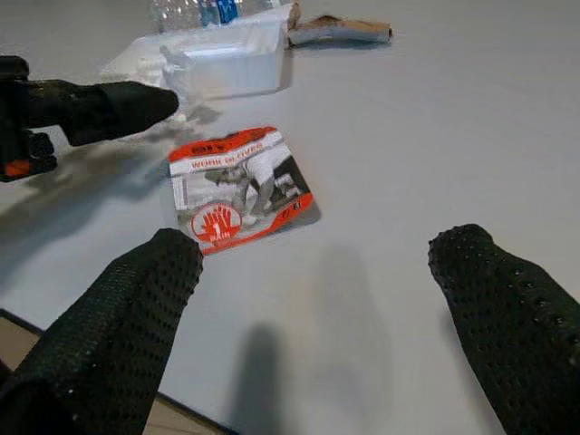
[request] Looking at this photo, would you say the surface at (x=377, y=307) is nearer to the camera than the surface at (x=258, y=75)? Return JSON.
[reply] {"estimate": true}
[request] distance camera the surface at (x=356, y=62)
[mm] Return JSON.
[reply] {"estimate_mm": 322}
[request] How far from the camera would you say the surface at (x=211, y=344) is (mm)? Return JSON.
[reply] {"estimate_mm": 146}
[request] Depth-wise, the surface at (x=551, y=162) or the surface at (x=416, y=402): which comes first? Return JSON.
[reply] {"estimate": "surface at (x=416, y=402)"}
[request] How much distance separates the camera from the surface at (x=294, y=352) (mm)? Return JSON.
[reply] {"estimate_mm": 139}
